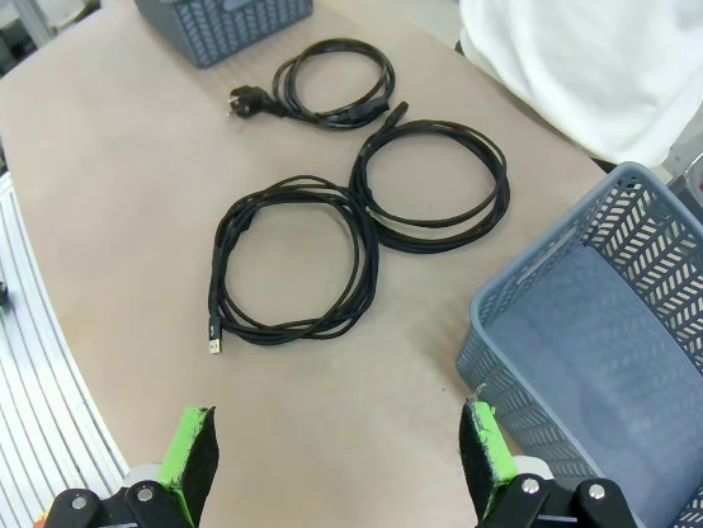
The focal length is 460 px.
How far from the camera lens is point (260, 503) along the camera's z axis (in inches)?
13.76

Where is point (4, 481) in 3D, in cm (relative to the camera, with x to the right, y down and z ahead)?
(-50.7, 31.1, 47.3)

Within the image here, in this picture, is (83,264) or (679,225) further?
(83,264)

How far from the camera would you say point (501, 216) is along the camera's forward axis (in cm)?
44.8

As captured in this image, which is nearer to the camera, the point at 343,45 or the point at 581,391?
the point at 581,391

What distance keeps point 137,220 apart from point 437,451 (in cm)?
39.4

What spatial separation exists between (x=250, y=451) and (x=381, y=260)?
0.215 meters

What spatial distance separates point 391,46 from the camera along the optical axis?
58.1cm

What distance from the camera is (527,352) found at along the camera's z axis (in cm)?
39.4

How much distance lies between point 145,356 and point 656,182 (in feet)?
1.625

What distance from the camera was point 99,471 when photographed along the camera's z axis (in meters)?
0.490

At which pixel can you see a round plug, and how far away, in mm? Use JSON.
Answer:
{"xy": [330, 83], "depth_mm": 552}

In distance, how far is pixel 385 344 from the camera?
1.337 feet

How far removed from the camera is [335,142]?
19.98 inches

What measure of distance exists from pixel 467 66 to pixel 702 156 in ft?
3.420

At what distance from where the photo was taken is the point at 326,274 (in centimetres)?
43.8

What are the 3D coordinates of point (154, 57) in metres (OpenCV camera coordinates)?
(-0.296, -0.316, 0.602)
